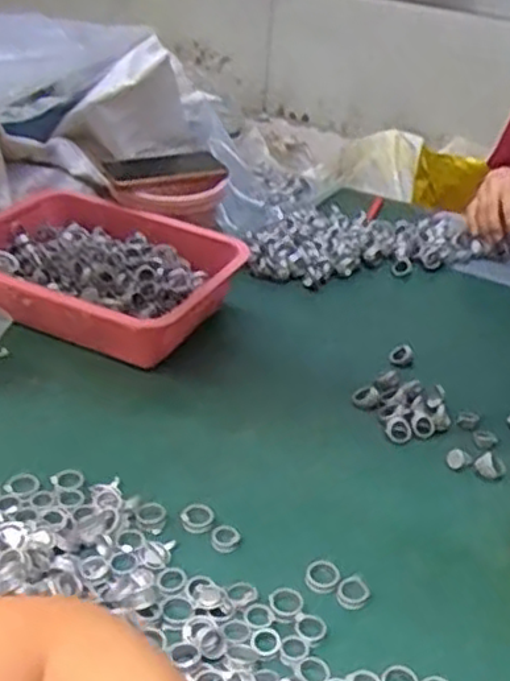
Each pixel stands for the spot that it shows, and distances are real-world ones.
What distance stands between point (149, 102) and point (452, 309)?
0.487 m

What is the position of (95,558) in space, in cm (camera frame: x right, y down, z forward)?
(-13.2, 18.0, 65.9)

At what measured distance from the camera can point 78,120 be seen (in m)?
1.096

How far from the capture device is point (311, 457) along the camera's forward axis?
768 millimetres

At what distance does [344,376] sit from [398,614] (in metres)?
0.312

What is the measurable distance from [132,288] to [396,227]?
422 millimetres

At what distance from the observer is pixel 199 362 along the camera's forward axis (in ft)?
2.948

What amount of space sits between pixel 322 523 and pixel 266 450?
106 millimetres

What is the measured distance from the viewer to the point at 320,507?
71.1cm

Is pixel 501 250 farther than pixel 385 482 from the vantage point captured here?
Yes

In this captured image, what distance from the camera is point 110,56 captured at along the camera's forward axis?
1118 mm

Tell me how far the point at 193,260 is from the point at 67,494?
0.365 m

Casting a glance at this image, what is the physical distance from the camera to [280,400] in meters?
0.832

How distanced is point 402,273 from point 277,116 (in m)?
1.223

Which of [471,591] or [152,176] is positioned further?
[152,176]

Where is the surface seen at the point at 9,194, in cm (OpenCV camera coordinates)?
(-31.1, -18.2, 106.5)

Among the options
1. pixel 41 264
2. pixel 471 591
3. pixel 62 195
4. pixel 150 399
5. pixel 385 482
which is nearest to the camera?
pixel 471 591

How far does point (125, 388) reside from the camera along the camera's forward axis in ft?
2.851

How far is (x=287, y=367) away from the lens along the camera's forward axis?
34.62 inches

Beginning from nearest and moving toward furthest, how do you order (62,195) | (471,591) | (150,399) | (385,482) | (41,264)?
1. (471,591)
2. (385,482)
3. (150,399)
4. (41,264)
5. (62,195)

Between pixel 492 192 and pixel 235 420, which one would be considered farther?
pixel 492 192

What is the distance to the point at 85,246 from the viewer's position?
39.54 inches

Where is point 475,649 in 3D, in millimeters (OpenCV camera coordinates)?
(169, 236, 599)
